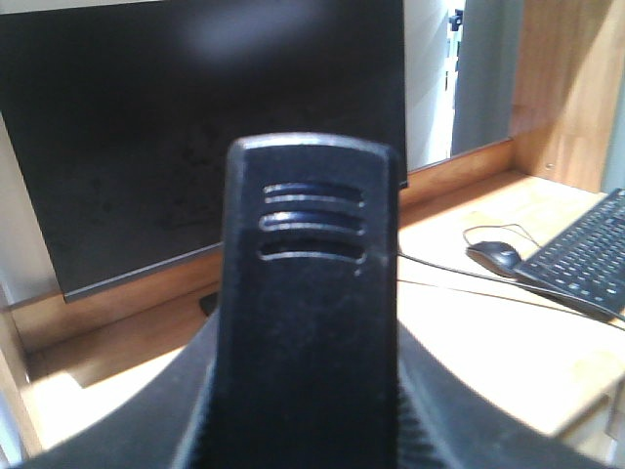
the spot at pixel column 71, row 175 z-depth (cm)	54.0
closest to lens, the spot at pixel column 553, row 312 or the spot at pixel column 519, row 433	spot at pixel column 519, row 433
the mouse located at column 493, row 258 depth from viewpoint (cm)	82.6
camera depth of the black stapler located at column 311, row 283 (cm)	8.0
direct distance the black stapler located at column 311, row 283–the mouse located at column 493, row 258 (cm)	81.7
